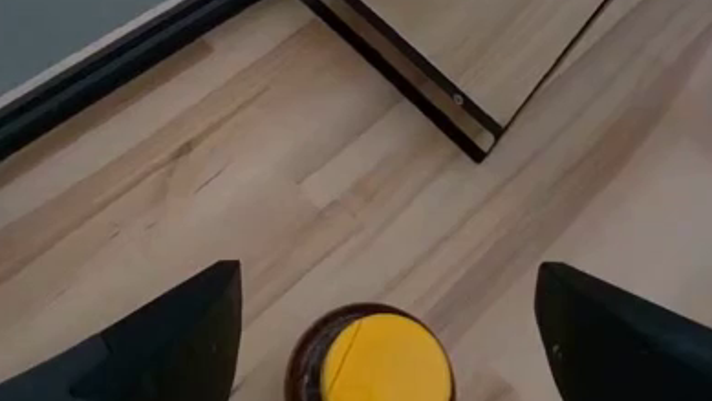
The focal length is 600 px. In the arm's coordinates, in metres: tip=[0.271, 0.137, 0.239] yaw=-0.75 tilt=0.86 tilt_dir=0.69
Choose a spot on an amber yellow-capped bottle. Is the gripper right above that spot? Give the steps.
Amber yellow-capped bottle: at (370, 392)
Where the gripper would land: (327, 399)
Offset right in the picture ≈ 0.016 m
Offset up in the picture ≈ 0.002 m
Picture right, in the arm's axes = (cos(yaw), sin(yaw)) = (cos(-0.75), sin(-0.75)) = (0.732, -0.682)
Picture up, in the arm's axes = (-sin(yaw), cos(yaw)) = (0.682, 0.732)
Move = offset right × picture right + offset up × picture up = 0.016 × (0.732, -0.682) + 0.002 × (0.682, 0.732) = (0.013, -0.009) m
Target = tip + move = (0.271, 0.137) + (0.013, -0.009) = (0.284, 0.128) m
Length of the move = √(0.013² + (-0.009)²) = 0.016 m
Lined up (within 0.02 m)? 0.016 < 0.02, so yes
